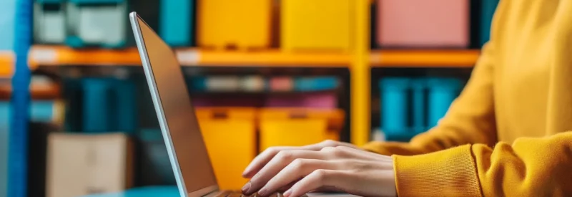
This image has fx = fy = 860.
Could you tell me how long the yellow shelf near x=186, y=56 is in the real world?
Approx. 120 centimeters
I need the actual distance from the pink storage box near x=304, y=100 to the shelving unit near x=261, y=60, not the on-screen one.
Approx. 27 centimeters
